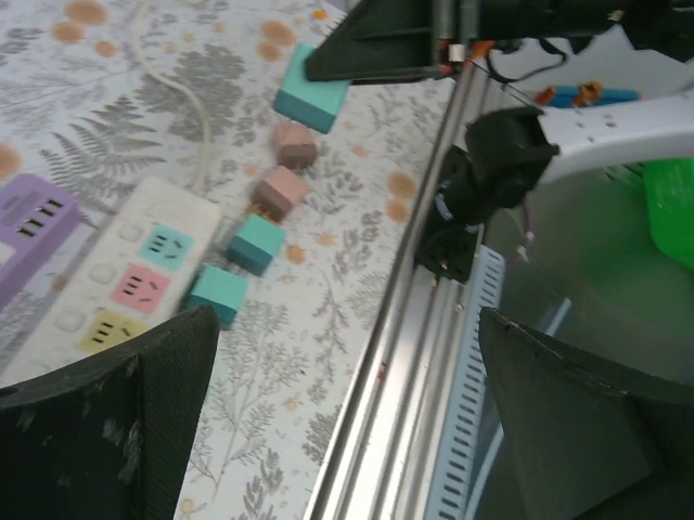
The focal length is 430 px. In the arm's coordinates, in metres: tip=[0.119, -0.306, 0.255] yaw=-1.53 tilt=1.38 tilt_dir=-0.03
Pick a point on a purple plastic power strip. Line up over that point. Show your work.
Purple plastic power strip: at (39, 213)
Where the gripper would land: (249, 414)
Offset right in the picture ≈ -0.186 m
Offset up in the picture ≈ 0.134 m
Picture right, in the arm's axes = (cos(yaw), sin(yaw)) = (cos(-1.53), sin(-1.53)) = (0.041, -0.999)
Picture up, in the arm's axes = (-sin(yaw), cos(yaw)) = (0.999, 0.041)
Move = offset right · picture right + offset up · picture up = -0.186 · (0.041, -0.999) + 0.134 · (0.999, 0.041) = (0.126, 0.191) m
Target = tip + move = (0.119, -0.306) + (0.126, 0.191) = (0.245, -0.115) m
Length of the move = √(0.126² + 0.191²) = 0.229 m
Lined up already (within 0.02 m)? 0.229 ≥ 0.02, so no
